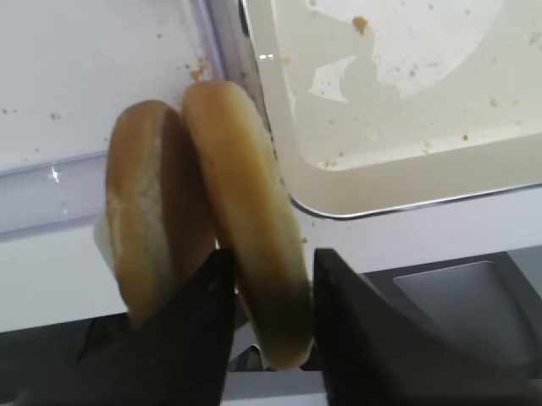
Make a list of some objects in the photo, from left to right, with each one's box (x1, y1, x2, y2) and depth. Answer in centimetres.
clear plastic tray: [0, 0, 224, 241]; 16.4 cm
beige plastic tray: [246, 0, 542, 216]; 17.4 cm
dark gray bin: [366, 253, 542, 379]; 40.6 cm

